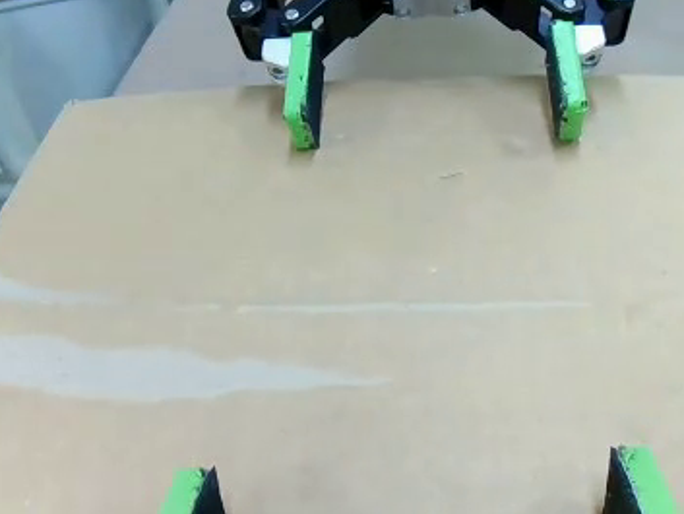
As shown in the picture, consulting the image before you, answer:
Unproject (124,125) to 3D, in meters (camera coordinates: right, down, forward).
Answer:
(-0.087, -0.053, 0.269)

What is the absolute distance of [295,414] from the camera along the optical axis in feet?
0.56

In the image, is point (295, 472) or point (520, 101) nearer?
point (295, 472)

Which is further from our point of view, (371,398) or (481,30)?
(481,30)

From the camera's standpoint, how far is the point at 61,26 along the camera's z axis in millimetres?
1765

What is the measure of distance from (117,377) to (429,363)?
8.4 cm

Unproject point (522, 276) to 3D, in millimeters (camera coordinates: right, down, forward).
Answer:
(51, 5, 195)

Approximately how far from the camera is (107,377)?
185 mm

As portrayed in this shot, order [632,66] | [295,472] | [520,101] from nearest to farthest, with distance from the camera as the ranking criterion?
[295,472]
[520,101]
[632,66]

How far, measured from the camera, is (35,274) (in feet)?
0.71

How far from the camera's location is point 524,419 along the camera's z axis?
0.523ft

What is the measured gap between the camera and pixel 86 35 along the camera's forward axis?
6.232 ft

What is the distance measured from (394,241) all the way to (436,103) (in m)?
0.07

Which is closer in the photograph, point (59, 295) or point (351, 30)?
point (59, 295)

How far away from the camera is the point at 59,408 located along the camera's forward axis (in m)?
0.18

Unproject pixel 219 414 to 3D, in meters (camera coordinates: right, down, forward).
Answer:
(-0.031, 0.039, 0.173)

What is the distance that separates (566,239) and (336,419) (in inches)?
3.48

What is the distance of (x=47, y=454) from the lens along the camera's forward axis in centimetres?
16.8

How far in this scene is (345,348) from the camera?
184 mm

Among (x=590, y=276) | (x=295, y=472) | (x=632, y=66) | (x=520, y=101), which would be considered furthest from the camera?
(x=632, y=66)

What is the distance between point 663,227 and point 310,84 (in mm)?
127

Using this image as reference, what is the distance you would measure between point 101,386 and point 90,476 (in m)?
0.03

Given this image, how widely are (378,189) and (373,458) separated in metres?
0.10
